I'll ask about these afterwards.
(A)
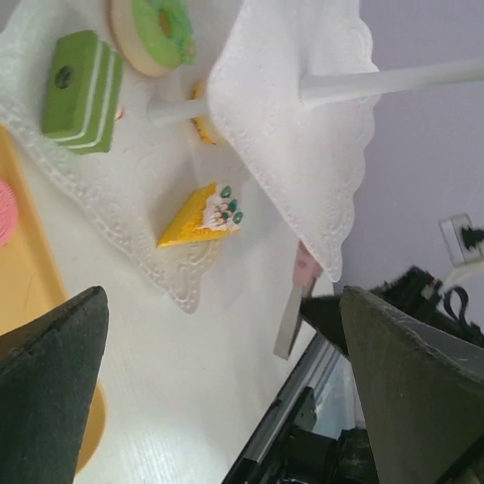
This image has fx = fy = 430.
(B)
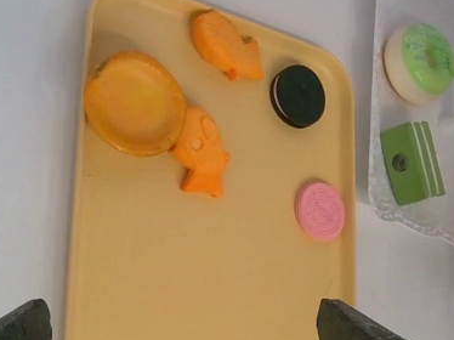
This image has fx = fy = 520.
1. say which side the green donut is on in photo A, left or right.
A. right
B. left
B
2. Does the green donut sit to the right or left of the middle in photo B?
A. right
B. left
A
